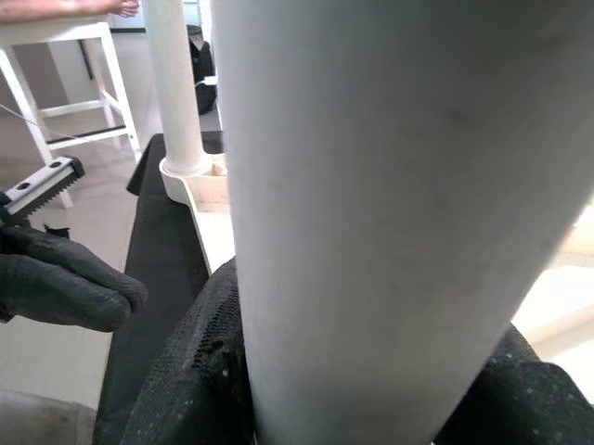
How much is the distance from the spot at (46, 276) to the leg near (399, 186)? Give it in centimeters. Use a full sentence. As the crow flies, the spot at (46, 276) to the leg near (399, 186) is 19.0 centimetres.
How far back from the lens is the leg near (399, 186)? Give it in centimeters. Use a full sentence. The picture puts the leg near (399, 186) at a depth of 4.5 centimetres.
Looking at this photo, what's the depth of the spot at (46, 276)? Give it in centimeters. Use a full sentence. Along the camera's viewing axis, the spot at (46, 276) is 17.8 centimetres out.
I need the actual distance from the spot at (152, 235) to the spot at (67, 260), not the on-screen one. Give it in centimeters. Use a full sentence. In the real scene, the spot at (152, 235) and the spot at (67, 260) are separated by 17.7 centimetres, point to point.
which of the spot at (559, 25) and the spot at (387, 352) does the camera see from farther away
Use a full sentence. For the spot at (559, 25) versus the spot at (387, 352), the deeper object is the spot at (387, 352).
